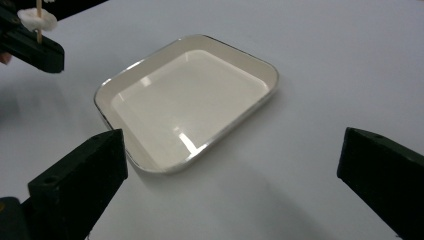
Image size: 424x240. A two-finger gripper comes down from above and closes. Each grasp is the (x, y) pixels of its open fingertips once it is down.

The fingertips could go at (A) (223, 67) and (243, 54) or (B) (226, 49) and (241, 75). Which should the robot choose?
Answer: A

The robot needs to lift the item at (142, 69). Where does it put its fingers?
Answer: [[214, 73], [251, 49]]

